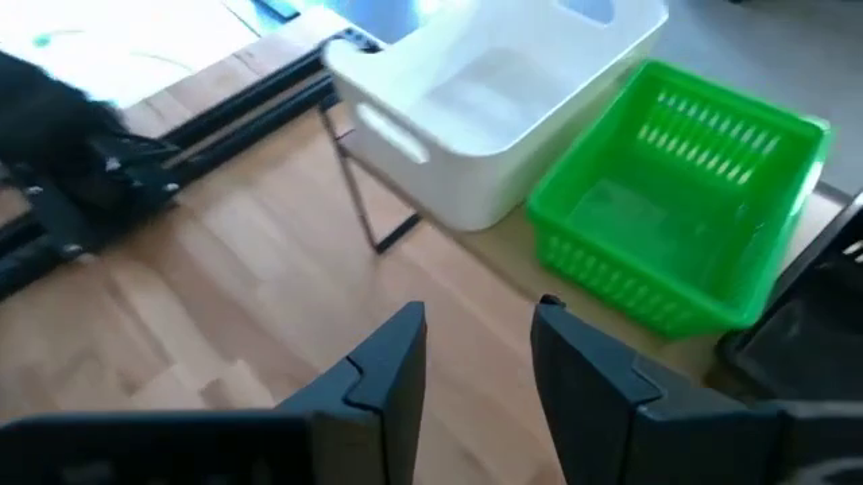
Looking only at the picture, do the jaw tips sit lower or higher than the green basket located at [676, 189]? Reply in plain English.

The jaw tips are lower in the picture.

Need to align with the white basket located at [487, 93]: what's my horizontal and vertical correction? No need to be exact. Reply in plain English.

Needs 1 inch to the right and 2 inches up to point at the white basket located at [487, 93].

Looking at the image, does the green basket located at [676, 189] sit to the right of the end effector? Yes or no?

yes

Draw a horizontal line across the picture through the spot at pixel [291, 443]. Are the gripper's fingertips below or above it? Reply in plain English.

In the picture, the gripper's fingertips are above the spot at pixel [291, 443].

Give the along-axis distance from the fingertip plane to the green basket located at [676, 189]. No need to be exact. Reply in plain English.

About 8 inches.

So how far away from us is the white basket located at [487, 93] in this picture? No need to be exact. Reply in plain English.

Looks like 14 inches.

